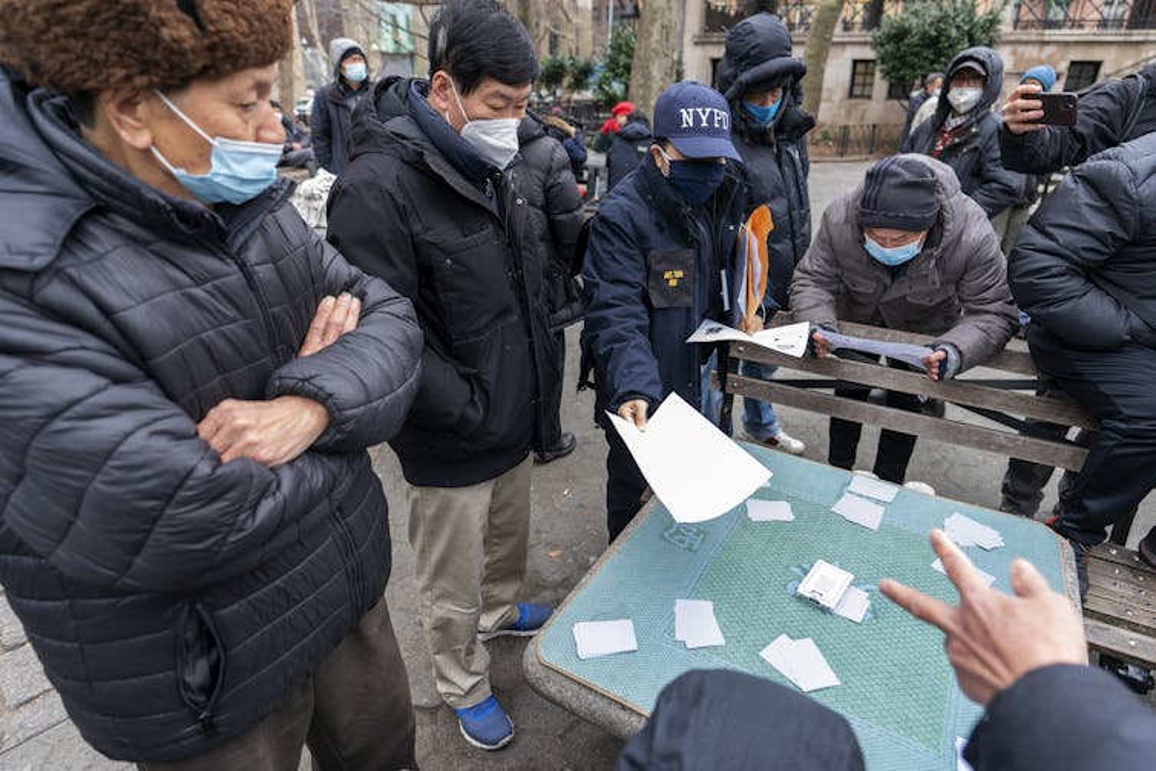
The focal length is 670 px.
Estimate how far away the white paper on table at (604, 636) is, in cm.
164.7
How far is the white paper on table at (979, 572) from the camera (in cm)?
187.0
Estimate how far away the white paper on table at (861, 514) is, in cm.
210.9
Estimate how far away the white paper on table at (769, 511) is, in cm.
211.5
